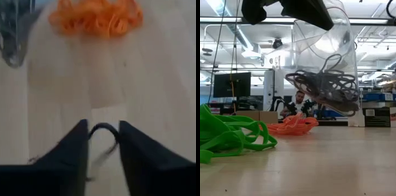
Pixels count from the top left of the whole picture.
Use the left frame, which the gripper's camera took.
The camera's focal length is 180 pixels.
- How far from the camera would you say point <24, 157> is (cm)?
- 21.8 centimetres
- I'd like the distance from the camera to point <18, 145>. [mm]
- 223 millimetres
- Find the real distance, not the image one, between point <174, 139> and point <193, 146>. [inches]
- 0.9 inches
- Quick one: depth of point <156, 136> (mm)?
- 231 millimetres
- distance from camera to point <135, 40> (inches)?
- 11.3 inches
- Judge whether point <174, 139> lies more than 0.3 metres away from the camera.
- No
